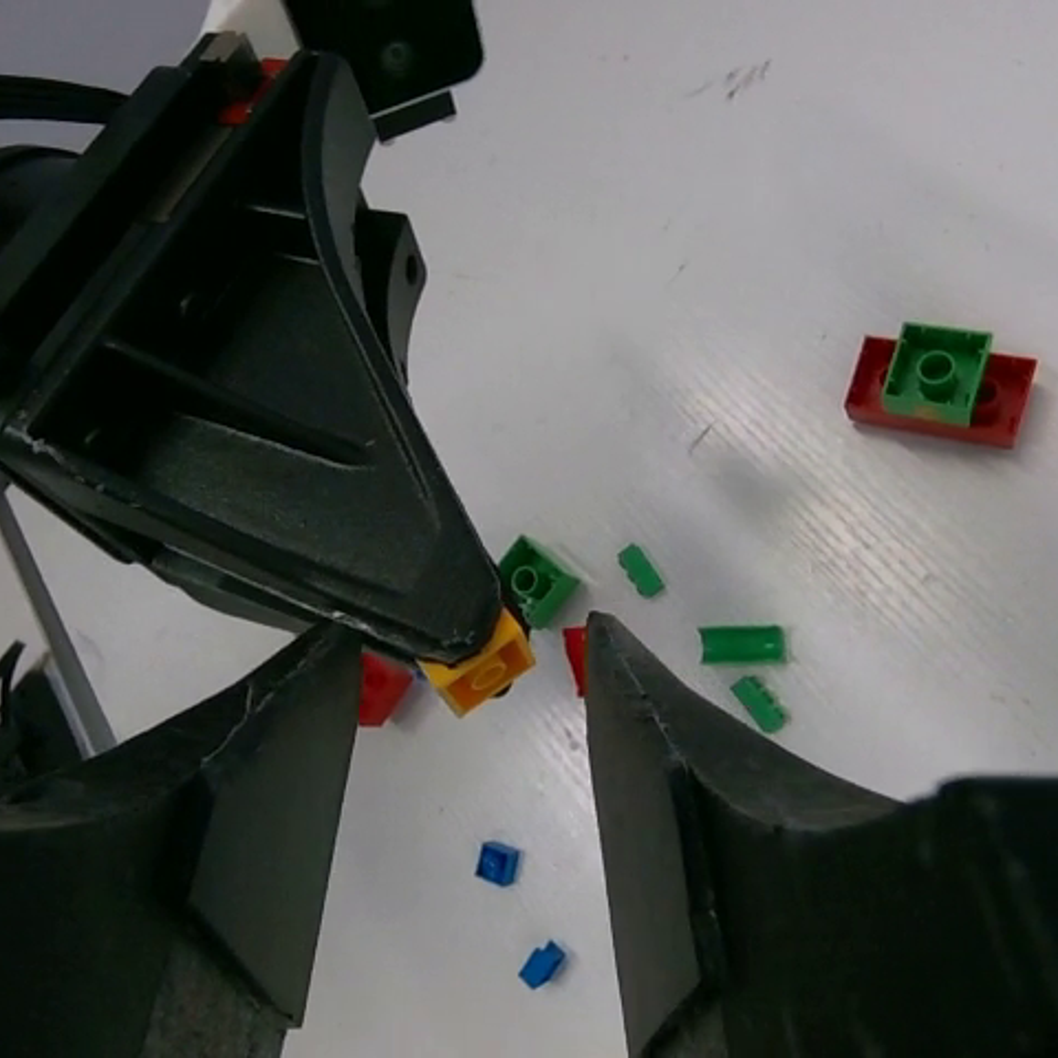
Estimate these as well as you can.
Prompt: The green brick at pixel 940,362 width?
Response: about 3.1 cm

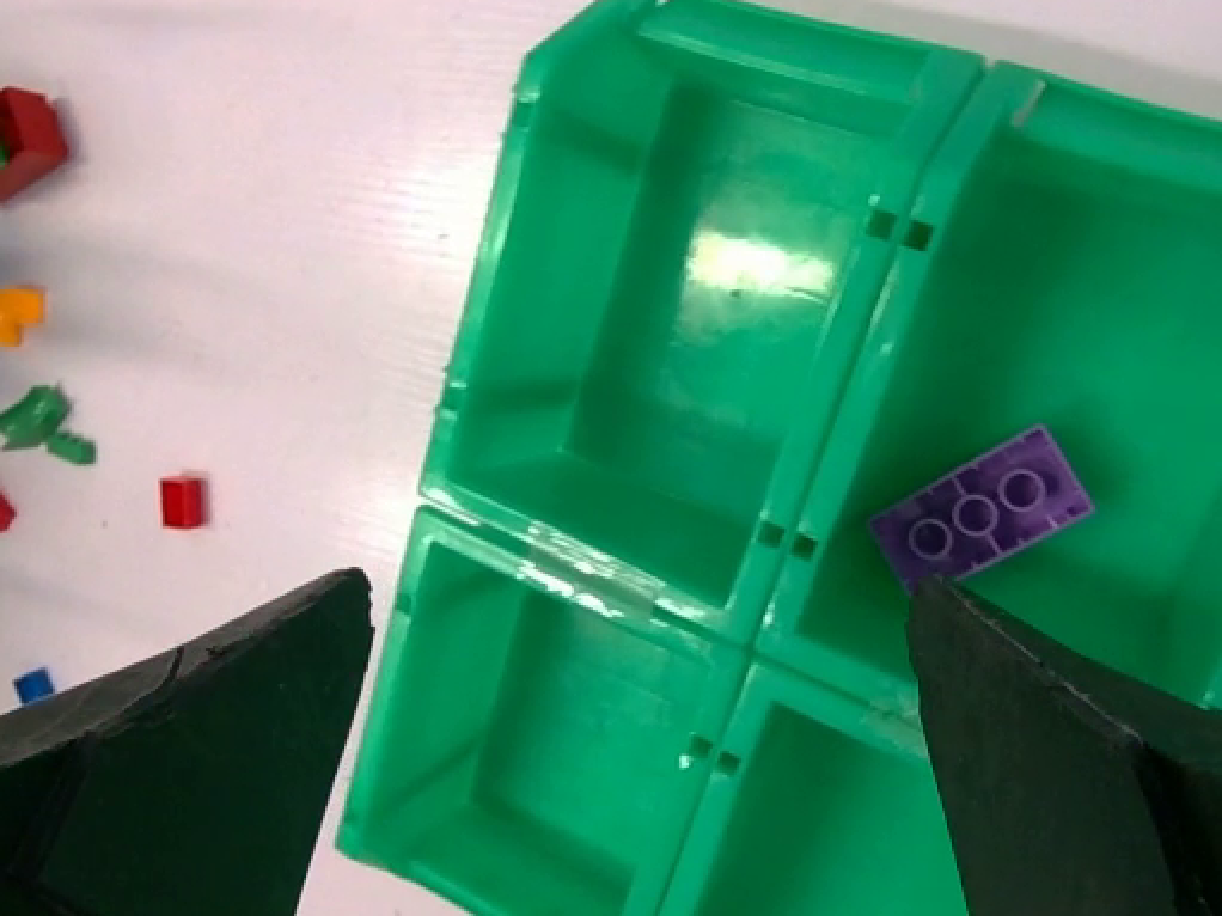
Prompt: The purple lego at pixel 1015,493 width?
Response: about 3.2 cm

